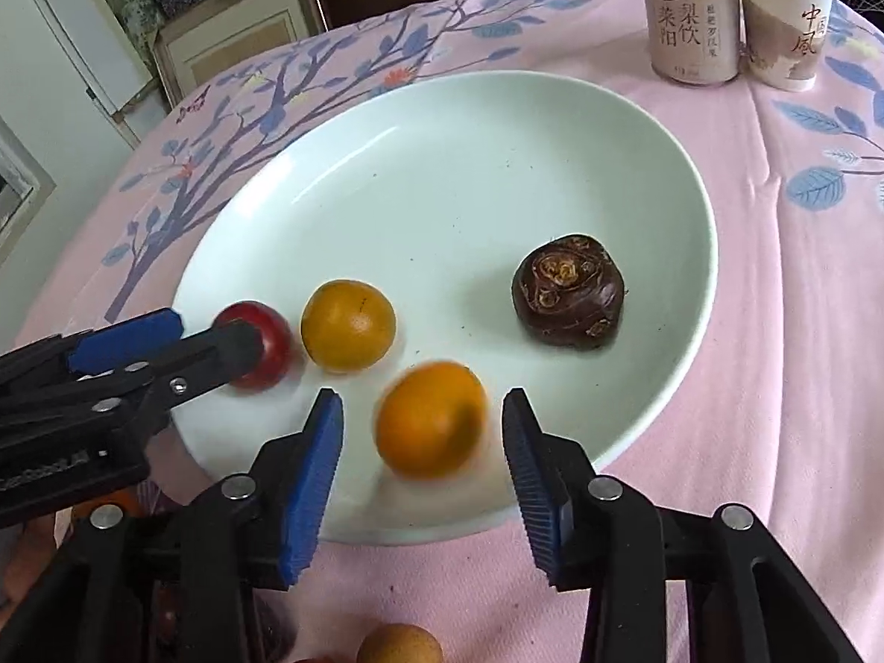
- If a robot wrongly reported which side of the yellow tomato seen at (349, 326) the dark brown fruit seen at (569, 292) is on, what did it report, right or left?
- left
- Suppose the yellow tomato seen at (349, 326) was accidentally set down in the dark brown fruit seen at (569, 292)'s spot. To return it, should it go left or right in this view?
- left
